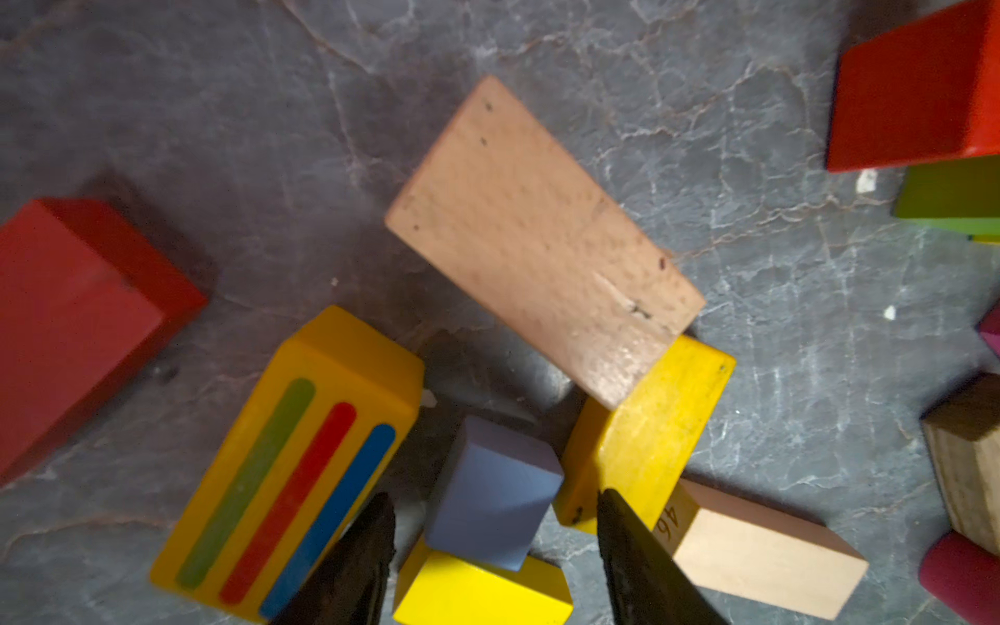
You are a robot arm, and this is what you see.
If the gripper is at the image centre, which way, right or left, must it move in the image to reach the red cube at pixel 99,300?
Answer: Left.
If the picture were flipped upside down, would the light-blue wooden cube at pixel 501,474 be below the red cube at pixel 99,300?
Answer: No.
